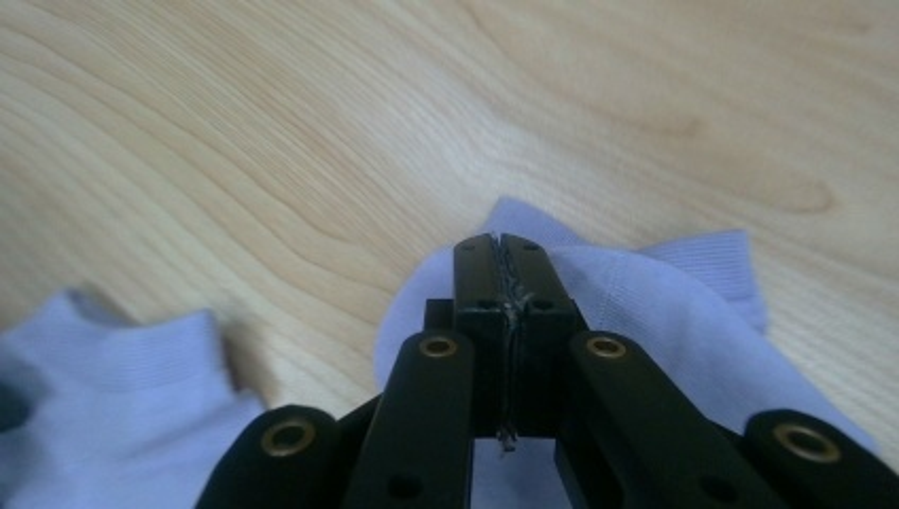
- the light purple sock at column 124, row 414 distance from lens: 0.123 metres
